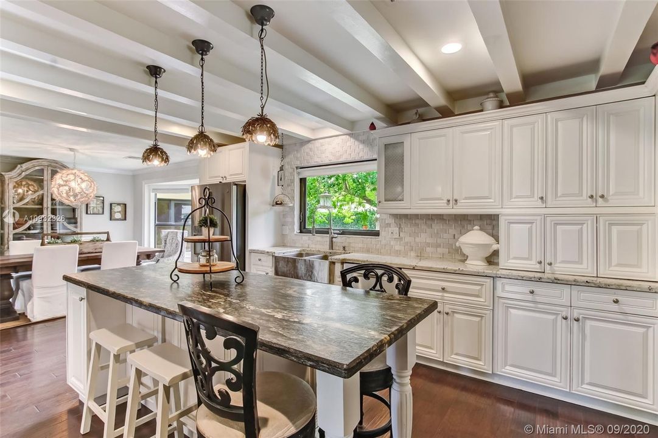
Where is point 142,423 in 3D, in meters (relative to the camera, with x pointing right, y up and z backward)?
(-1.11, -1.21, -1.87)

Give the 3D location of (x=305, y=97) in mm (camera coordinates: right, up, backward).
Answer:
(-227, 1165, -3012)

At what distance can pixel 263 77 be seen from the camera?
2645 mm

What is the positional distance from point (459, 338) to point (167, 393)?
7.13ft

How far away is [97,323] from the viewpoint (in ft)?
7.13

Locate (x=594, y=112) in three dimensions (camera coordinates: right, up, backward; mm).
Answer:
(1888, 756, -2244)

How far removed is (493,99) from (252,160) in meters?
2.73

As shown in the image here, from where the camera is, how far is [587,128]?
2.27 metres

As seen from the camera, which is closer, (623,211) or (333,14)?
(333,14)

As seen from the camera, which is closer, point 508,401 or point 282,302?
point 282,302

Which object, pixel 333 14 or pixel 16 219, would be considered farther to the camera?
pixel 16 219

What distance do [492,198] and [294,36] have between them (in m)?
1.99

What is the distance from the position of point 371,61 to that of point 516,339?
2.37 metres

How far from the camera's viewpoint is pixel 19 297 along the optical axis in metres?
4.39

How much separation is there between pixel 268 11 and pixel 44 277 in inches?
174

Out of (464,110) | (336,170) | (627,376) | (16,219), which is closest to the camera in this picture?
(627,376)

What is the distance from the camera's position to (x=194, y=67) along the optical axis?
2164 millimetres

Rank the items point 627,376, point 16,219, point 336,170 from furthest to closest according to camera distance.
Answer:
1. point 16,219
2. point 336,170
3. point 627,376

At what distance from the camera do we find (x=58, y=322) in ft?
13.1

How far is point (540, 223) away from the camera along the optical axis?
7.99 feet

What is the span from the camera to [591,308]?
2.15 m

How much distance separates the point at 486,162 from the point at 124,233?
26.2ft

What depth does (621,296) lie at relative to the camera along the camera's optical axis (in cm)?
206
